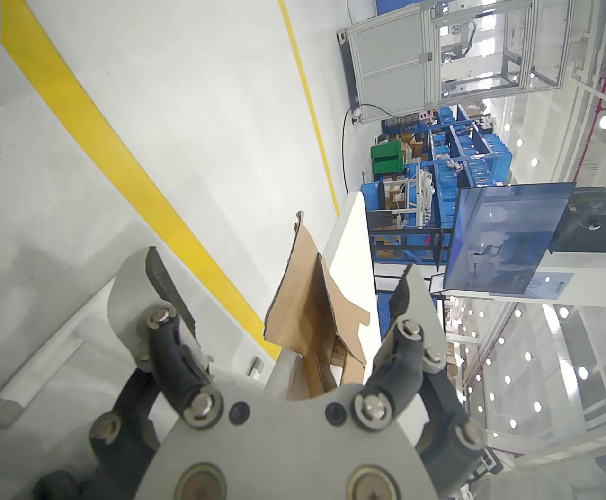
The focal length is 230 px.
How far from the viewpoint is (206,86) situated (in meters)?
0.807

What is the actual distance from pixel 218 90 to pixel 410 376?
42.76 inches

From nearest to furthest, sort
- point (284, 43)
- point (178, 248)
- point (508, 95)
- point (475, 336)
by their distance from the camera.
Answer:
1. point (178, 248)
2. point (284, 43)
3. point (508, 95)
4. point (475, 336)

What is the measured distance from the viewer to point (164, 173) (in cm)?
68.5

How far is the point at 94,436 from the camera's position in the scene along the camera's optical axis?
0.060m

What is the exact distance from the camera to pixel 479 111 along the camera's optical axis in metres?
4.875

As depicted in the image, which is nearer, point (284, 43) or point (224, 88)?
point (224, 88)

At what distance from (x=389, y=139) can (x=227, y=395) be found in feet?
19.512

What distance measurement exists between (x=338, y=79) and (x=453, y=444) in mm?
2882

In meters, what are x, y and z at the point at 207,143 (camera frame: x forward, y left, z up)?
(0.828, 0.304, 0.409)

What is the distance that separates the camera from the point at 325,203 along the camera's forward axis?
1.973 m

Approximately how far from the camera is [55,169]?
0.455 m

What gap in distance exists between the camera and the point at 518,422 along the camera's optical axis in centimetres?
416.5

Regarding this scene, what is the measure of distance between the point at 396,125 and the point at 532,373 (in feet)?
19.805

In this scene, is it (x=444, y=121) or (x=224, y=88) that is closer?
(x=224, y=88)

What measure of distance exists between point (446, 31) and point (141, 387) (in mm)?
3467

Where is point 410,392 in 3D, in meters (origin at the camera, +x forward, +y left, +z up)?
(0.066, -0.036, -0.042)

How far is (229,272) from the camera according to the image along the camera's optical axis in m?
0.952

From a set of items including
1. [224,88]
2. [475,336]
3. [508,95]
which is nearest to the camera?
[224,88]

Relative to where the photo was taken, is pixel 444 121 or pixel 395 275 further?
pixel 444 121

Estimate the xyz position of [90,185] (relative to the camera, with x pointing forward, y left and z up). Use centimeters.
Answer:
(51.8, 47.7, 16.5)

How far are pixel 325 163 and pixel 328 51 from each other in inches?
41.57

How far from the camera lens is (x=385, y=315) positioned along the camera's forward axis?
12.638 feet
